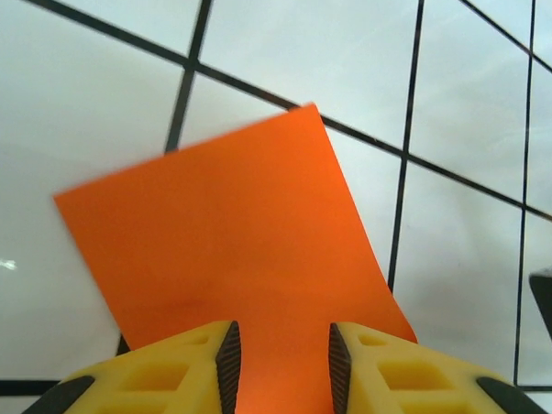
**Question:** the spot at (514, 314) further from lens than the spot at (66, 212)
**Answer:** yes

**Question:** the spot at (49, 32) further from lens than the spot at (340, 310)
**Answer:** no

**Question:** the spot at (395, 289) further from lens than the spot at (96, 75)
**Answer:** yes

